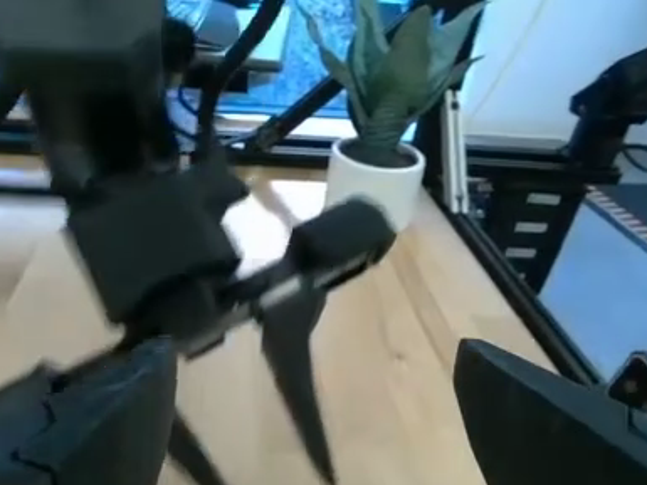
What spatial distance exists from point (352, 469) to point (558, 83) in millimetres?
3232

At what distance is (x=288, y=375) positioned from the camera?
220 millimetres

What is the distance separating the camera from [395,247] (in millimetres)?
566

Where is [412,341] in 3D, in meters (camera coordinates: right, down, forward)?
(0.069, 0.079, 0.435)

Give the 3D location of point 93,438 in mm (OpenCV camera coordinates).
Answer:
(-28, 24, 63)

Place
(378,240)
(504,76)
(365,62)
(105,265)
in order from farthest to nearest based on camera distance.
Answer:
(504,76) > (365,62) > (378,240) > (105,265)

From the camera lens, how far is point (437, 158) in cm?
69.1

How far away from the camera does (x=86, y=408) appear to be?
0.070 meters

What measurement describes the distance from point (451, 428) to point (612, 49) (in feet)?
10.776

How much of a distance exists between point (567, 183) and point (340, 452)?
0.579 meters

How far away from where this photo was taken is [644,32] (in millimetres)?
3067

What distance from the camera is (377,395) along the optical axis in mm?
378

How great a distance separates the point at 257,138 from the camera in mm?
686

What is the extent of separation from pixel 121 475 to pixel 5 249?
466mm

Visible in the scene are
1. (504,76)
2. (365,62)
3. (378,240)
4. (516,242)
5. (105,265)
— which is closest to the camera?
(105,265)

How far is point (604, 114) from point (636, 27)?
280.0 cm

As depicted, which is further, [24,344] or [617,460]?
[24,344]

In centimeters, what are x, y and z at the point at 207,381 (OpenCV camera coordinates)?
(-8.0, 9.6, 36.3)

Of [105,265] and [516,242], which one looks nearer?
[105,265]

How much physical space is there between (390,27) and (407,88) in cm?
11.0

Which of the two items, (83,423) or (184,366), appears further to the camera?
(184,366)

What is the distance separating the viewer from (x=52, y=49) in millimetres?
171

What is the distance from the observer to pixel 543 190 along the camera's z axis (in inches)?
30.23
